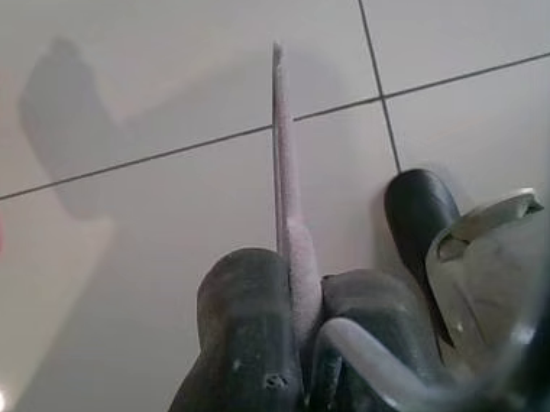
distance camera the surface at (479, 171)
Report lengths in meters.
I'd say 0.610m.

farther from camera: the surface at (262, 344) than the surface at (401, 213)?
nope

Quick one: depth of the surface at (39, 388), in meters?
0.655m or so.

